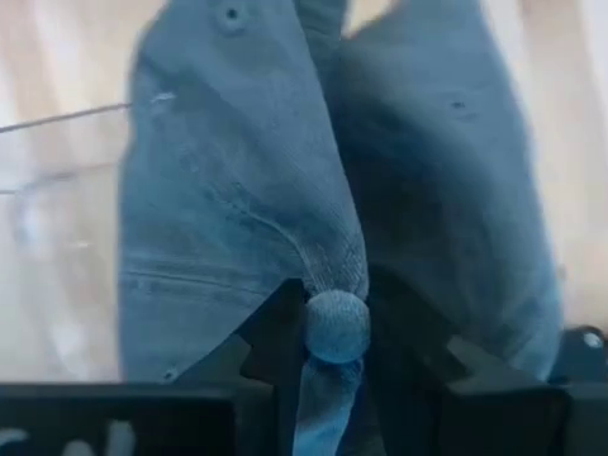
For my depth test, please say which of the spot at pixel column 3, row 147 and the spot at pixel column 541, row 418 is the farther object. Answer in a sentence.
Of the spot at pixel column 3, row 147 and the spot at pixel column 541, row 418, the camera is farther from the spot at pixel column 3, row 147.
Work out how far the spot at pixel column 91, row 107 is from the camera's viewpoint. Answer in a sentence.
The spot at pixel column 91, row 107 is at a depth of 0.270 metres.
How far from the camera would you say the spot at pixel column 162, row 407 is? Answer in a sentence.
The photo places the spot at pixel column 162, row 407 at a depth of 0.035 metres.
